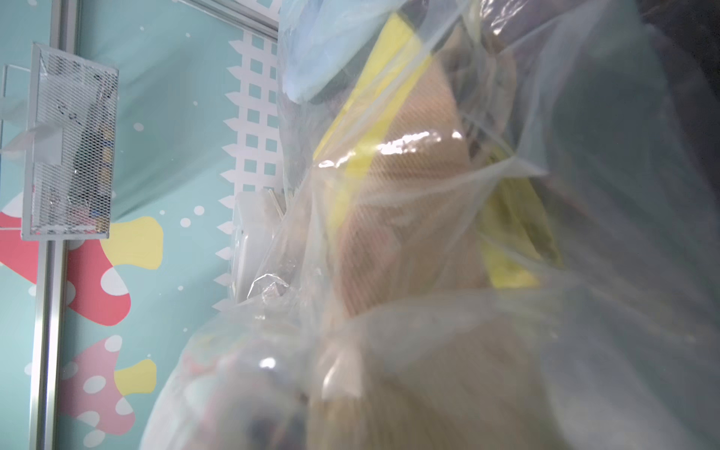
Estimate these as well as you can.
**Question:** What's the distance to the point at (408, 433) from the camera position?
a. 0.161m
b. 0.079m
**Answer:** b

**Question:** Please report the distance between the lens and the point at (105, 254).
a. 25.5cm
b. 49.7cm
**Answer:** b

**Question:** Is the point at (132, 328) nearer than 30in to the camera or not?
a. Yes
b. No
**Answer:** a

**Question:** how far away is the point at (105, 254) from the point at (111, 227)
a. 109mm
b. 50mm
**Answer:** b

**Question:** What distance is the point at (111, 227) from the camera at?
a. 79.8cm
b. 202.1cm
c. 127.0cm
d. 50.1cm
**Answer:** d

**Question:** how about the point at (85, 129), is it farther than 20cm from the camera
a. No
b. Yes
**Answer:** b

